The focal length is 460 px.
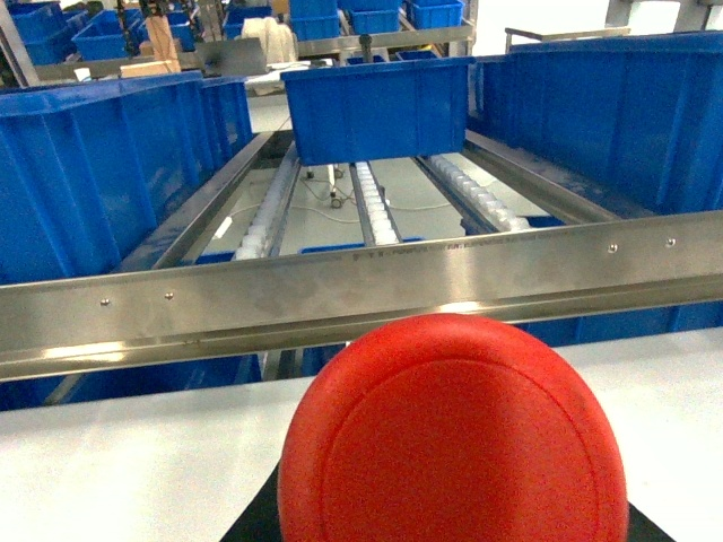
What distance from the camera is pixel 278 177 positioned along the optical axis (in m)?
0.796

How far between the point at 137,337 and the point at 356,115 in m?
0.562

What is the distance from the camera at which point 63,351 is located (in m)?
0.417

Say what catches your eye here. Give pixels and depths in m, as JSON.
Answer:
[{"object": "red button", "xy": [452, 436], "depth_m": 0.066}]

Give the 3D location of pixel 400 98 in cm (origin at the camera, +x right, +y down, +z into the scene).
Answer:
(5.2, -32.5, 80.5)

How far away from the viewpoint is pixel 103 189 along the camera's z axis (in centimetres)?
41.3

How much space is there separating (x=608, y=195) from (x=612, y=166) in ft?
0.227

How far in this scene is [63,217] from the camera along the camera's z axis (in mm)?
377

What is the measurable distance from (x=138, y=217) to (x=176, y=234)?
1.71 inches

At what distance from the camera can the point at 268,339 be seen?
0.435 meters

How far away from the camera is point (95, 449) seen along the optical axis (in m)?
0.452

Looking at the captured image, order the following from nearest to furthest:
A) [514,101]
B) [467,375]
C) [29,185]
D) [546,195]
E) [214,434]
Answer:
1. [467,375]
2. [29,185]
3. [214,434]
4. [546,195]
5. [514,101]

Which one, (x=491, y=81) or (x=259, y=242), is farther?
(x=491, y=81)

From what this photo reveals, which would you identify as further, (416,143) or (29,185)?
(416,143)

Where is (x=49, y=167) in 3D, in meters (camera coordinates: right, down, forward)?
(-0.254, -0.091, 0.358)

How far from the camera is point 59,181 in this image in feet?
1.194

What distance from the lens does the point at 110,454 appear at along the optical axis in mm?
445
